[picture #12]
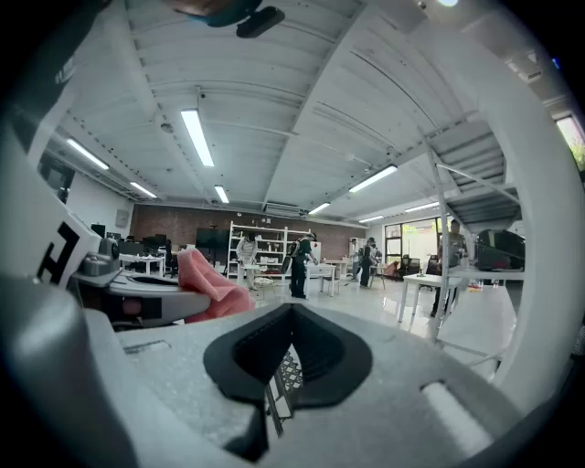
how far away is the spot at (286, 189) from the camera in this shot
3.79 metres.

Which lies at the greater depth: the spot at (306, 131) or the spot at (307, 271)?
The spot at (307, 271).

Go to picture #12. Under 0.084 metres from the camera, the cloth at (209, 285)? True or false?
False.

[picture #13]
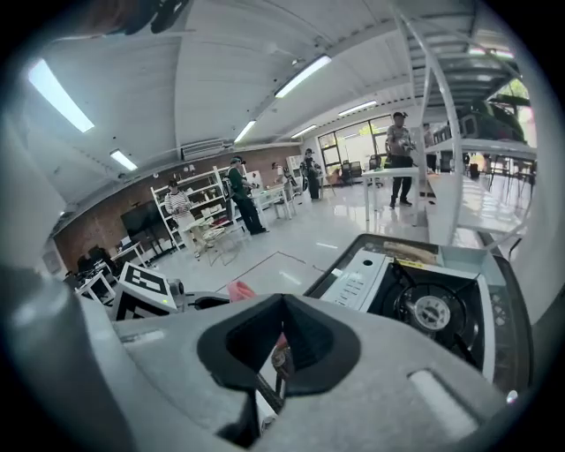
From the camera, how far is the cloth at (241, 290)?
0.19 metres.

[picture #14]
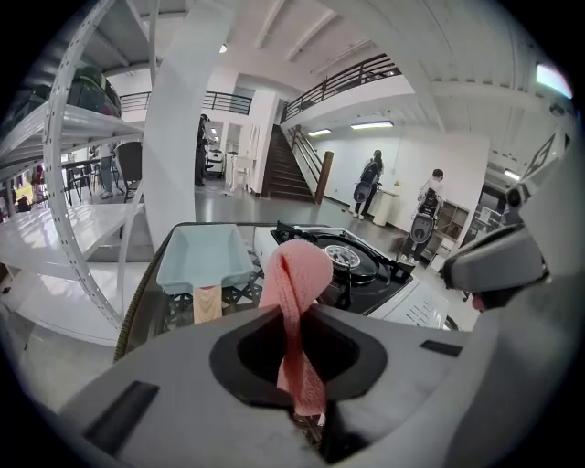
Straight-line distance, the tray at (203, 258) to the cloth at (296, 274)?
0.29 metres.

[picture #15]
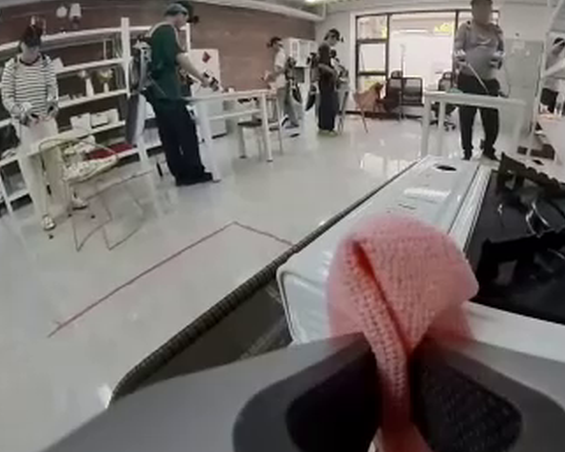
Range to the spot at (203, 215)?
2.07 metres.

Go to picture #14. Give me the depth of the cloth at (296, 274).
0.09 metres.

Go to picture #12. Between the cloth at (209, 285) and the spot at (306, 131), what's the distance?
2.38 metres.

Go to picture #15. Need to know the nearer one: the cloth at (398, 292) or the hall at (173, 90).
The cloth.

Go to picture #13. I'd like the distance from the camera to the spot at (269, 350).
0.08 metres.

